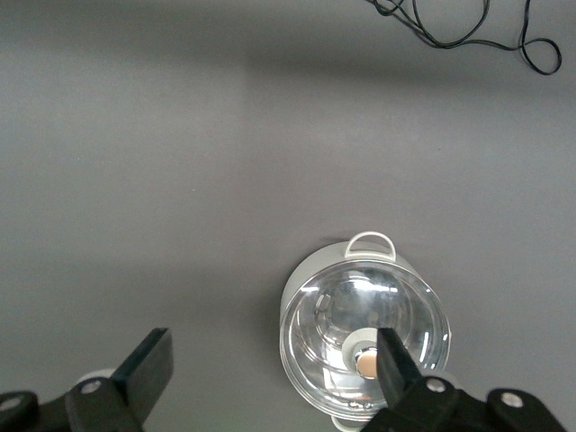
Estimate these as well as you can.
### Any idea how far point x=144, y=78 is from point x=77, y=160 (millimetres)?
183 millimetres

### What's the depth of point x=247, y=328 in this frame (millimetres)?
630 millimetres

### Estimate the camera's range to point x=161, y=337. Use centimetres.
14.2 centimetres

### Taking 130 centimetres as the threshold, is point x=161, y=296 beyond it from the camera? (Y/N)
N

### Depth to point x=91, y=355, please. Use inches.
25.2 inches

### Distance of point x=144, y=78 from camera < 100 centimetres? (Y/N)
Y

